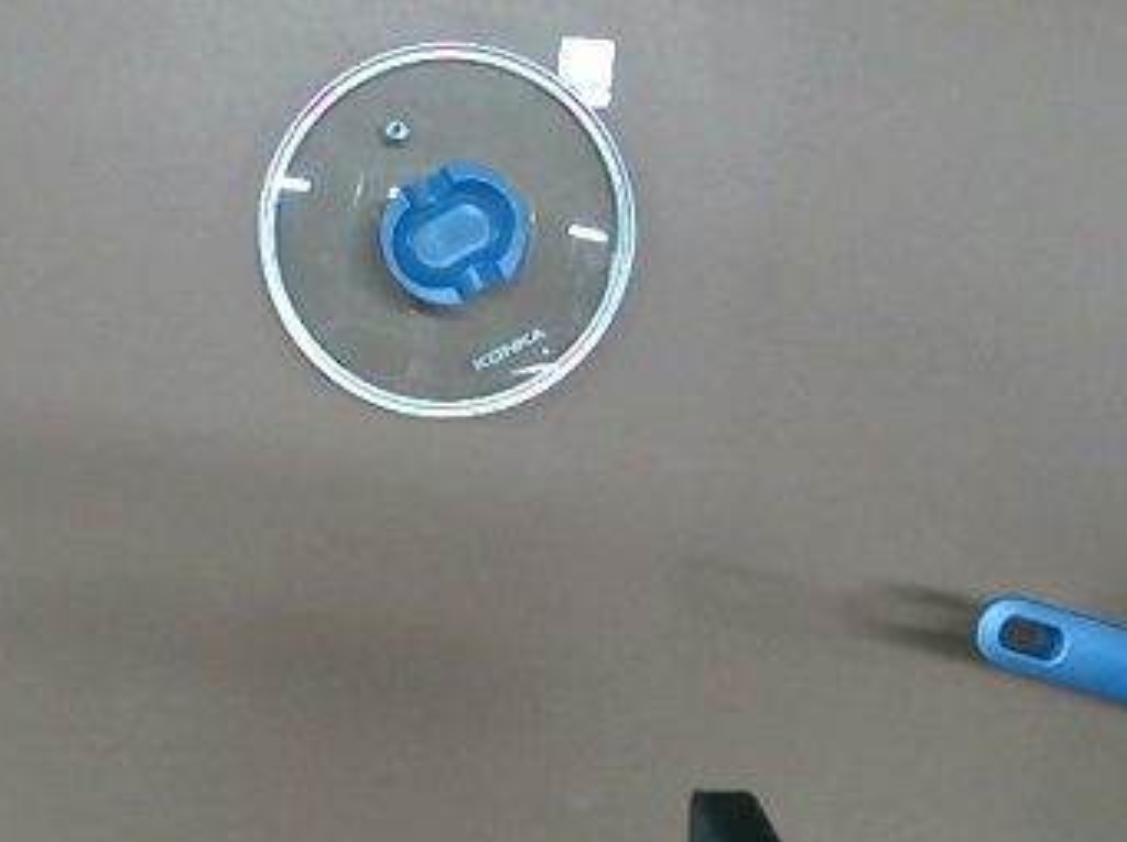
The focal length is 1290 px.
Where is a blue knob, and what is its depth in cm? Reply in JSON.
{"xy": [457, 226], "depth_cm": 53.8}
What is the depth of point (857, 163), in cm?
59.5
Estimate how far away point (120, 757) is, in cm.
60.9
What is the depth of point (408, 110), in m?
0.58
